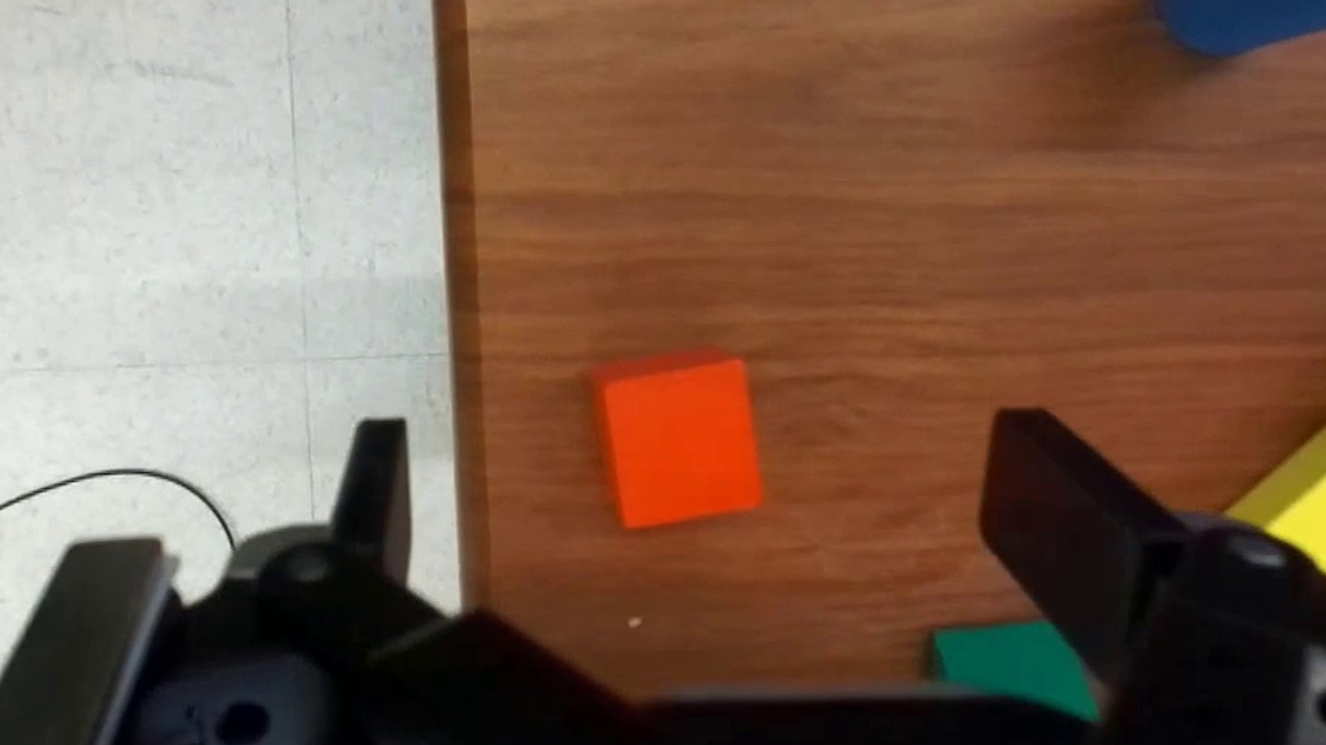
**Question:** What depth would a depth sensor at the camera report for the green block at (x=1002, y=658)? Measure in cm.
**Answer:** 24.0 centimetres

**Question:** Find the depth of the orange block at (x=673, y=397). Measure in cm.
**Answer:** 21.3 centimetres

**Question:** teleop here, will the orange block at (x=673, y=397) fit between the pads at 1 centimetre open? Yes or no?
**Answer:** no

